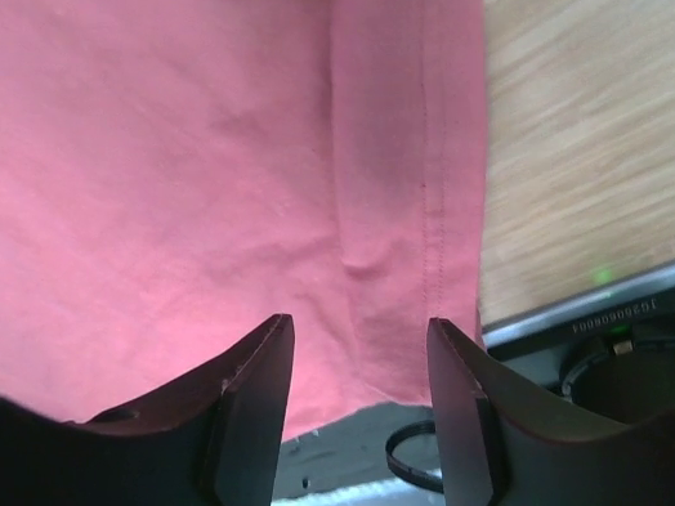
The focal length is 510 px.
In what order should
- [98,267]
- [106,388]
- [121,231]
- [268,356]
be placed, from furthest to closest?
[106,388]
[98,267]
[121,231]
[268,356]

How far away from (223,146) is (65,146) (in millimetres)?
63

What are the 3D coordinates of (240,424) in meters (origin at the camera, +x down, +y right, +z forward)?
(0.030, -0.017, 0.089)

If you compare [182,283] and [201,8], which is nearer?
[201,8]

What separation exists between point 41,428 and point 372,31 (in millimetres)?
134

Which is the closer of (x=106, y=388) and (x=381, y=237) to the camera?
(x=381, y=237)

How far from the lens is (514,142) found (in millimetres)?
161

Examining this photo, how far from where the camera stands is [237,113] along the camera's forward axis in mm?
172

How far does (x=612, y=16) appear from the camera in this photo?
13.1 centimetres

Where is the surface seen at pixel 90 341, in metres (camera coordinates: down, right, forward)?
(0.050, -0.138, 0.289)

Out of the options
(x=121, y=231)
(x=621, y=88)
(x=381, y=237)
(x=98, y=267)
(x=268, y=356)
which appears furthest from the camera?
(x=98, y=267)

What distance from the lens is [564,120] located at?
0.502 ft

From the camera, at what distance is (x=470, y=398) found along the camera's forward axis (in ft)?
0.281

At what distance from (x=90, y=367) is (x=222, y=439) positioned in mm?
271

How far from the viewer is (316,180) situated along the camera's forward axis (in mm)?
185

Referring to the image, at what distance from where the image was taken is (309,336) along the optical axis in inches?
9.90

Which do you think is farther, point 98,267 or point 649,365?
point 98,267

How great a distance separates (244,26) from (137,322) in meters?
0.174

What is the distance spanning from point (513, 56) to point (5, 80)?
6.59 inches

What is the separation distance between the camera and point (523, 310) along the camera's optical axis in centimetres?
21.4

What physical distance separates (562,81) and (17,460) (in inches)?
6.07

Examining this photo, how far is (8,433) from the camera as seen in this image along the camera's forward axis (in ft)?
0.125

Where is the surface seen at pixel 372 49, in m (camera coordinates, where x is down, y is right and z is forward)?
(-0.060, 0.010, 0.148)
